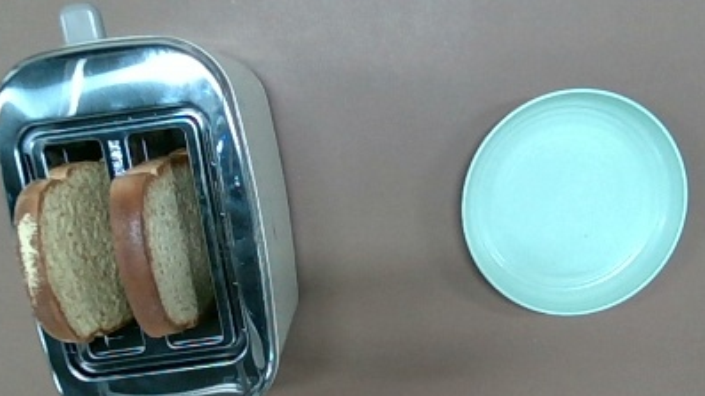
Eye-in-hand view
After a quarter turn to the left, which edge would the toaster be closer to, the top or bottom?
Bottom.
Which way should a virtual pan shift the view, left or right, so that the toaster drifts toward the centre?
Left.
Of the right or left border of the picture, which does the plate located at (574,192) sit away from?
Left.
